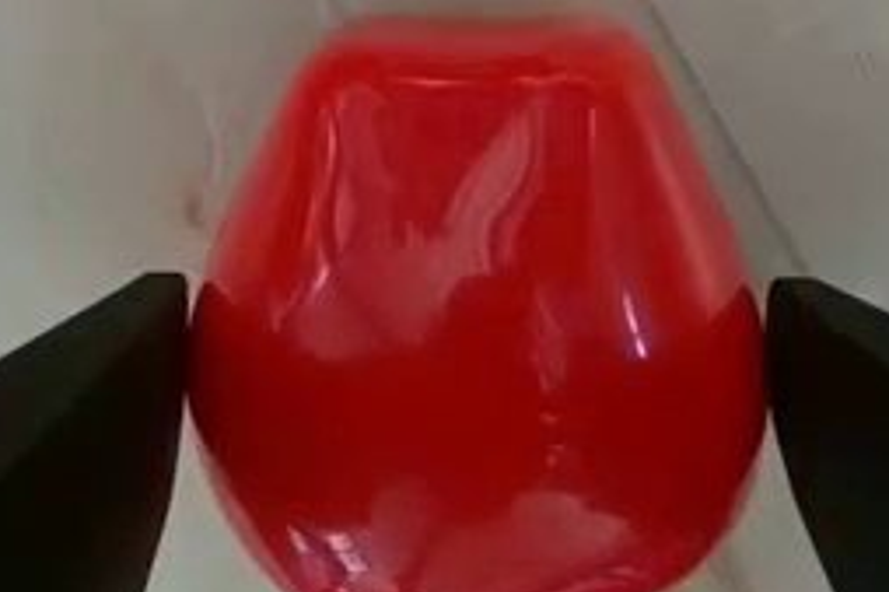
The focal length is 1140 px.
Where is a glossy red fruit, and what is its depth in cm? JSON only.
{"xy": [477, 334], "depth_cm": 9.2}
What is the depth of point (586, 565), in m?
0.095
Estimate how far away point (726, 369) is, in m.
0.096
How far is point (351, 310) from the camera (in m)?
0.094
